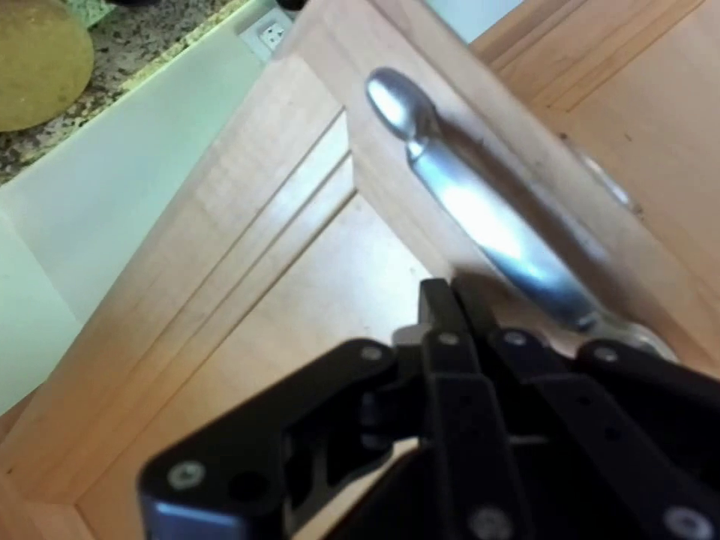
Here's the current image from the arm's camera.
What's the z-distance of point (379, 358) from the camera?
roughly 12.0 cm

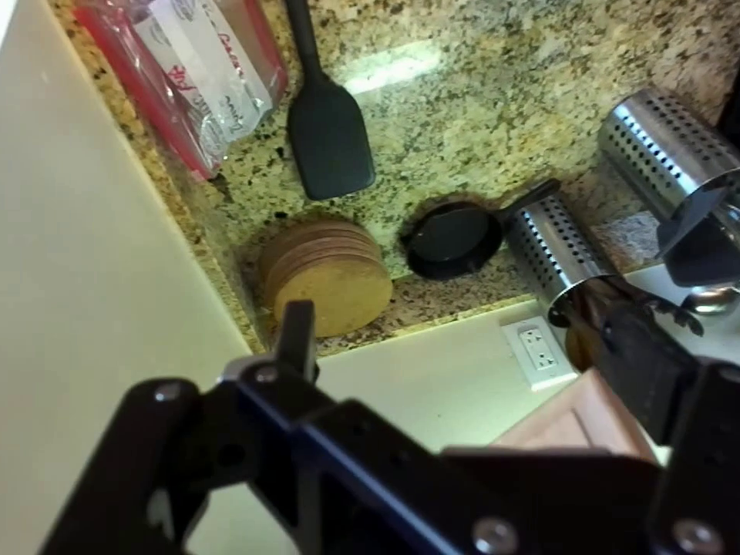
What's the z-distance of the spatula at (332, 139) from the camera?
roughly 68.6 cm

